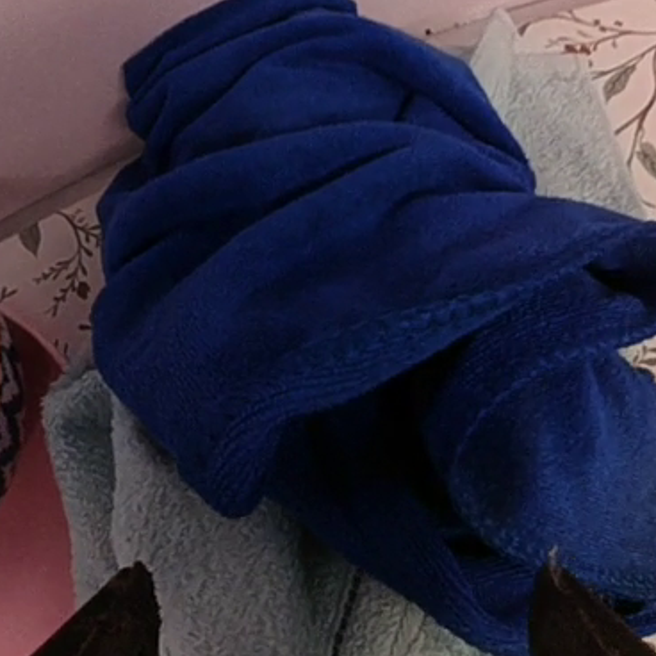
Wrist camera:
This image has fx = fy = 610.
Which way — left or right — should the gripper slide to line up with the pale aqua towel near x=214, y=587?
Left
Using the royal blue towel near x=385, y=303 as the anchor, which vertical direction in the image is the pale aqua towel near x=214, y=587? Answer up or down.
Down
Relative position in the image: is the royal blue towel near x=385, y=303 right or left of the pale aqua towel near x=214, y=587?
Right
